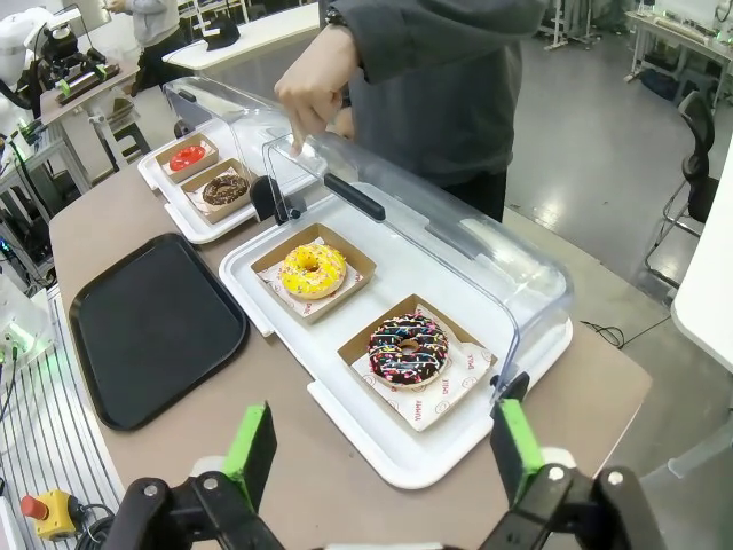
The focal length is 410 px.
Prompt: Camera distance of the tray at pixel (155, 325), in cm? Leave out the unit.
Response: 58.3

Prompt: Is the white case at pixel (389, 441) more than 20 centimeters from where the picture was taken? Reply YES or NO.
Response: YES

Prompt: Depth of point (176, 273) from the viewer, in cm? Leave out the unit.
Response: 65.2

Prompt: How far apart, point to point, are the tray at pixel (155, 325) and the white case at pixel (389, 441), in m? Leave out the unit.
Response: 0.402

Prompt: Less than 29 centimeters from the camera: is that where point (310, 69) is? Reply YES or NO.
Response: NO

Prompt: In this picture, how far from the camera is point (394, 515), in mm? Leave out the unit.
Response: 380

